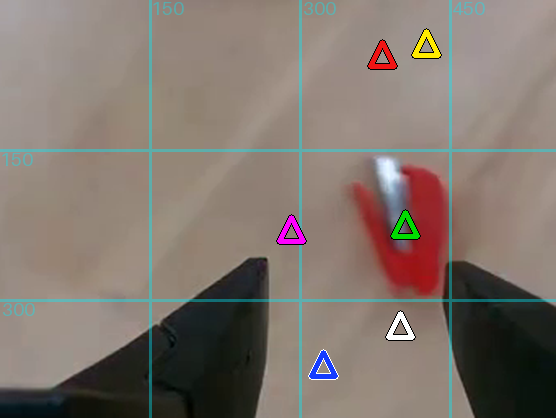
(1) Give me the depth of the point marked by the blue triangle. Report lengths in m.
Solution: 0.175 meters
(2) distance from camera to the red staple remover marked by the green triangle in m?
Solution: 0.158 meters
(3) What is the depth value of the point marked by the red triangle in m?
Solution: 0.168 meters
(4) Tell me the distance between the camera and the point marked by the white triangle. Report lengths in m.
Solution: 0.175 meters
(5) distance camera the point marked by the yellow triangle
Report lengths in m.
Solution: 0.169 meters
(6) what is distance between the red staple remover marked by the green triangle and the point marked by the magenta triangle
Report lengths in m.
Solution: 0.036 meters
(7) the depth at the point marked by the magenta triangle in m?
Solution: 0.170 meters
